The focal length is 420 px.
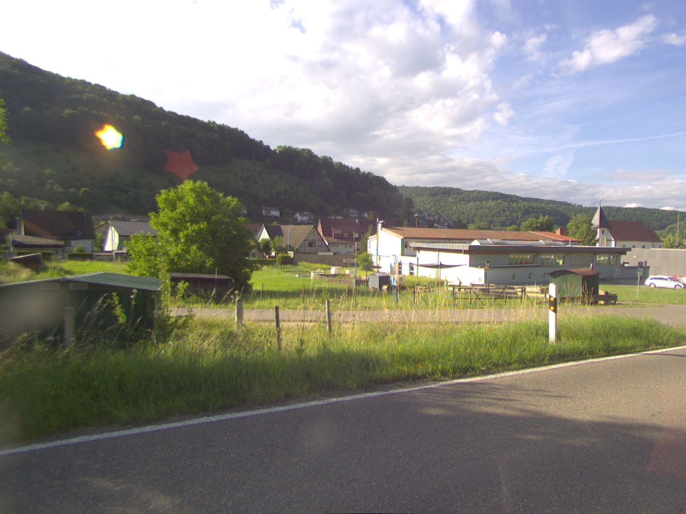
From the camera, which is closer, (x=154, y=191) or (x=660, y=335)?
(x=660, y=335)

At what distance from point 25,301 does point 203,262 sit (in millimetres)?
26568

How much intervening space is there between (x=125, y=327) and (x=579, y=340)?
7.25 meters

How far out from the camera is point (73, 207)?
270ft

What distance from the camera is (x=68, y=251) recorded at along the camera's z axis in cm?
6911

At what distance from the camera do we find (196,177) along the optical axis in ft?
111

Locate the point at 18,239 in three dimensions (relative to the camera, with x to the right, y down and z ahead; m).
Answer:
(-50.44, -2.58, 69.65)

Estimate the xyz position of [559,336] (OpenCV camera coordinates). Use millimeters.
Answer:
(3590, 1271, 6755)

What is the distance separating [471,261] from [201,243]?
116ft

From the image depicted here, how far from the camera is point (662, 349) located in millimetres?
6748

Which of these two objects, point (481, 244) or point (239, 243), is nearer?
point (239, 243)

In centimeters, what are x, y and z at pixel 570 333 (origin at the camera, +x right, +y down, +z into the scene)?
(412, 133, 736)

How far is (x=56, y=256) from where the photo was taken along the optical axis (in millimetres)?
61299

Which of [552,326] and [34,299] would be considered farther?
[552,326]

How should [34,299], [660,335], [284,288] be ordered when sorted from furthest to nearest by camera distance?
[284,288] > [660,335] > [34,299]

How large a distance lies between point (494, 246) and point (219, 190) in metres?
35.2

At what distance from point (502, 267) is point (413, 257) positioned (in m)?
15.9

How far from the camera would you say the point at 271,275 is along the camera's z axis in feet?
164

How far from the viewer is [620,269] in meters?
66.4

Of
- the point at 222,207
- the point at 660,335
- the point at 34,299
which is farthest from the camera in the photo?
the point at 222,207

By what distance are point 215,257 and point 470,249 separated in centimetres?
3369

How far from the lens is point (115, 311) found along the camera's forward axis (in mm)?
6316

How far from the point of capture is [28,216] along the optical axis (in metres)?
76.9
